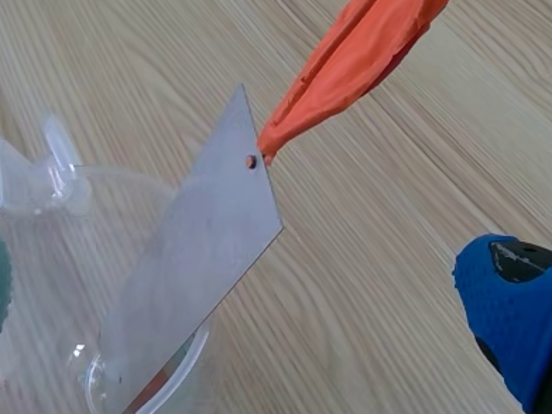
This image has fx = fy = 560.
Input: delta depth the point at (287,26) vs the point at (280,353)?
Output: approximately 111mm
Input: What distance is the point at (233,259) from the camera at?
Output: approximately 137mm
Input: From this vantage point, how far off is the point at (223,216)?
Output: approximately 144mm
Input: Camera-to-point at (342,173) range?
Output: approximately 287mm
